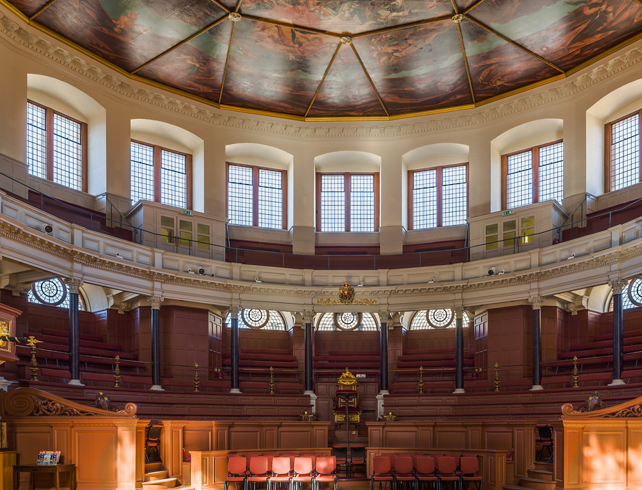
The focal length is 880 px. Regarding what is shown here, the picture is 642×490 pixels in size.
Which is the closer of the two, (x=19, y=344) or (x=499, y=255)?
(x=19, y=344)

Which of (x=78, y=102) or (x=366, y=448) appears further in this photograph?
(x=78, y=102)

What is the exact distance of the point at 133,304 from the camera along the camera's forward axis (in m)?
24.2

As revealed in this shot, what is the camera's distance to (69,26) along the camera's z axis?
2099 cm

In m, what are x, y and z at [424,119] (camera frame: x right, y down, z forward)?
(3.21, -3.90, 27.09)

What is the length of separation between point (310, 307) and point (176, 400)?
17.3ft

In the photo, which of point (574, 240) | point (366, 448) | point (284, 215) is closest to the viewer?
point (366, 448)

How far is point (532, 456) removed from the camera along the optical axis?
61.1ft

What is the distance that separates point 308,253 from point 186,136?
205 inches

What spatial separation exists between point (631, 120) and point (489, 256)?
5.54m

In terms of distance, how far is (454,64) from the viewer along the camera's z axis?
23.4 metres

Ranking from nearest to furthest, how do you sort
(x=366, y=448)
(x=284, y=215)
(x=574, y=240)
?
(x=366, y=448)
(x=574, y=240)
(x=284, y=215)

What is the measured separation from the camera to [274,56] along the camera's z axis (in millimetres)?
22946

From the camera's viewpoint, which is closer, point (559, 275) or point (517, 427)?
point (517, 427)

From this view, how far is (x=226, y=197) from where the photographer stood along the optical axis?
27.1m

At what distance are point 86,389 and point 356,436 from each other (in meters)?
6.80

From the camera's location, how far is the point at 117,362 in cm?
2206

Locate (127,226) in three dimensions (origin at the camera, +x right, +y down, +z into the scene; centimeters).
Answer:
(-519, -56, 2404)

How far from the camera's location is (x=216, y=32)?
2157 cm

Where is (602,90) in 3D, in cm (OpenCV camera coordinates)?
(741, -406, 2264)

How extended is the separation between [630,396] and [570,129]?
792cm

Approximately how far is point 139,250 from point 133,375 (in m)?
3.19

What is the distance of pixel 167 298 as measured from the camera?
2424cm
